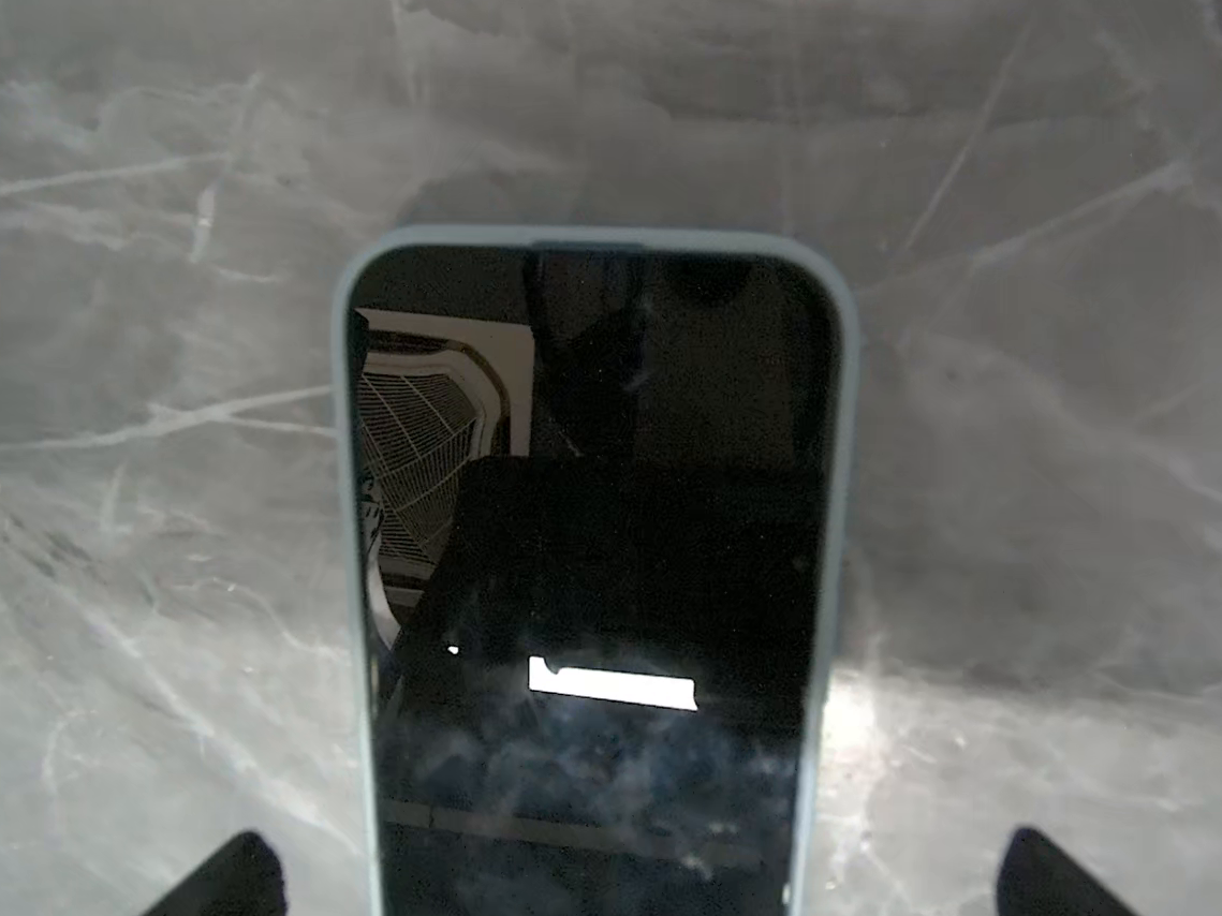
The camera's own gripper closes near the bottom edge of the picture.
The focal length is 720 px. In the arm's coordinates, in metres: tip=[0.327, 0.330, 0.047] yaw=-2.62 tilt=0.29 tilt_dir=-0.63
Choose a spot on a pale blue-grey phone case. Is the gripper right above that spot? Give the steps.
Pale blue-grey phone case: pixel (488, 238)
Where the gripper would land: (642, 734)
Gap right in the picture ~ -0.024 m
Gap up in the picture ~ 0.077 m
Picture right, in the arm's axes = (cos(yaw), sin(yaw)) = (cos(-2.62), sin(-2.62)) = (-0.867, -0.498)
Picture up, in the arm's axes = (-sin(yaw), cos(yaw)) = (0.498, -0.867)
Move = gap right * picture right + gap up * picture up = -0.024 * (-0.867, -0.498) + 0.077 * (0.498, -0.867) = (0.059, -0.055) m
New position = tip + move = (0.327, 0.330) + (0.059, -0.055) = (0.386, 0.275) m
Length of the move = sqrt(0.059**2 + (-0.055)**2) = 0.081 m
Lined up (within 0.02 m)? 0.081 >= 0.02, so no
